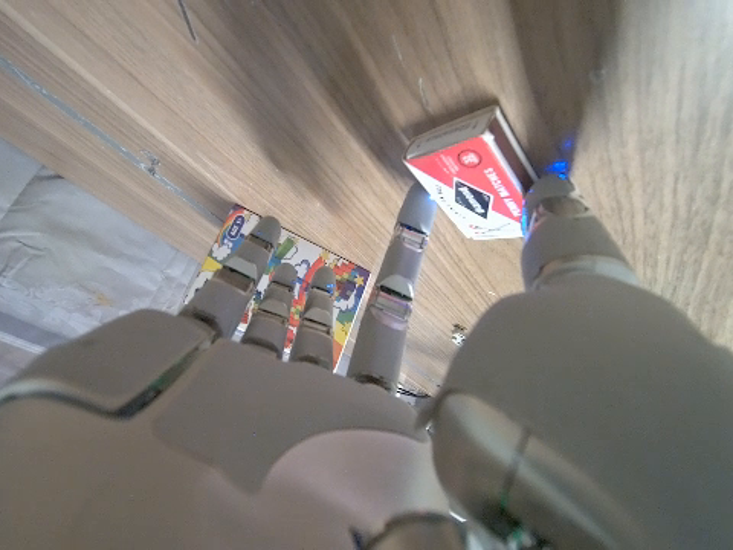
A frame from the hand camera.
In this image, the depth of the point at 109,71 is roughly seven inches.
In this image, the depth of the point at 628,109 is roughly four inches.
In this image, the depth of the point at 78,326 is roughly seventeen inches.
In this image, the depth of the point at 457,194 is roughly six inches.
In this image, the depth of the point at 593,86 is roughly four inches.
